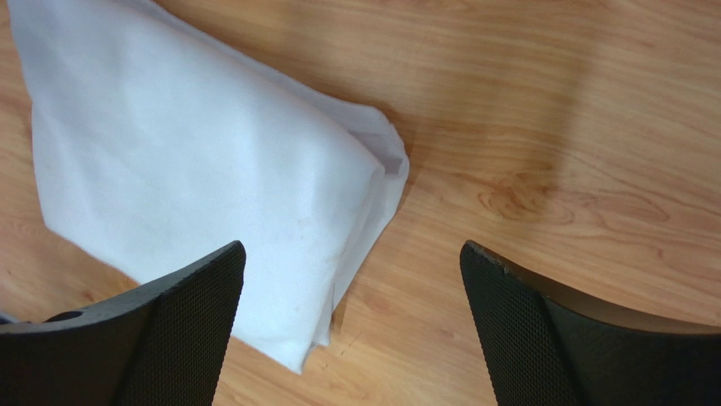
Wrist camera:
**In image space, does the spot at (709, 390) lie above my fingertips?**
No.

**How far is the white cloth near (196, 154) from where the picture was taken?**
Roughly 7.8 inches.

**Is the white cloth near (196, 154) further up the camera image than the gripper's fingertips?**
Yes.

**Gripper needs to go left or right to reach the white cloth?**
Left.

